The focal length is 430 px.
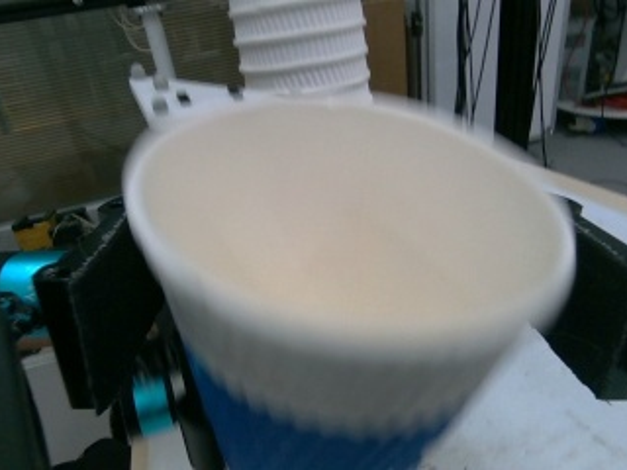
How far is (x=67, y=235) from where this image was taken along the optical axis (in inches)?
74.48

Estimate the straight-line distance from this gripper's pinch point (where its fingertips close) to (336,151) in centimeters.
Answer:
3.0

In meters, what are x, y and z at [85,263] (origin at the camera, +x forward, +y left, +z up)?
(0.069, 0.038, -0.005)

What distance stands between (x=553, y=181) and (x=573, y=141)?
7.980 feet

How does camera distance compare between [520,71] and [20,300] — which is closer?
[20,300]

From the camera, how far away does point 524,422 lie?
0.878 feet

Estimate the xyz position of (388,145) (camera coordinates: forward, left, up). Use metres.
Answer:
(0.114, -0.020, 0.024)

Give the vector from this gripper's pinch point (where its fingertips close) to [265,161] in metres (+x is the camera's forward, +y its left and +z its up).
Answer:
(-0.006, 0.017, 0.025)

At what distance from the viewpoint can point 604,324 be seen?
75 mm

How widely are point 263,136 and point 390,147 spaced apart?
1.33 inches

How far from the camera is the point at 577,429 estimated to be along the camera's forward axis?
25.9 cm

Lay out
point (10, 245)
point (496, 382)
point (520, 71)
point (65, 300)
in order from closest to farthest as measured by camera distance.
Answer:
1. point (65, 300)
2. point (496, 382)
3. point (520, 71)
4. point (10, 245)

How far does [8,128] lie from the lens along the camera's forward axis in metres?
2.183

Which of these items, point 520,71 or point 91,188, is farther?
point 91,188

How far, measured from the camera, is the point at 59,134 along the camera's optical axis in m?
2.301

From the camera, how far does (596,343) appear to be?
0.077 metres

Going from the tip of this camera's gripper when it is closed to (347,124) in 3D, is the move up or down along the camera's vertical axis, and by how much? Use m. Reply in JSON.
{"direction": "up", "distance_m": 0.037}

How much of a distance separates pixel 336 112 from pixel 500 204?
5.0cm

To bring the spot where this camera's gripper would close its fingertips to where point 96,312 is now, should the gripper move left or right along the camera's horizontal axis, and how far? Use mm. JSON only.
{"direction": "left", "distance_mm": 42}

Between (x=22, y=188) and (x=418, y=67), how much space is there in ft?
7.276

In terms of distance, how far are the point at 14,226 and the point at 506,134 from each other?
227.0 cm

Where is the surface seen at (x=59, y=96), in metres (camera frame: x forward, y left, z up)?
(2.216, 1.356, 0.739)

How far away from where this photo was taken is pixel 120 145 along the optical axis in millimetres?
2469

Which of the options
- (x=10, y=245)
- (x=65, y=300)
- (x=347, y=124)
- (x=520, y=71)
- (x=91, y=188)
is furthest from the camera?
(x=91, y=188)

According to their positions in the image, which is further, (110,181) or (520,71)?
(110,181)

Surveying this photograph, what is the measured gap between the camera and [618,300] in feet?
0.236

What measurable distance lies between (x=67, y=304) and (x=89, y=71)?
2.593 m
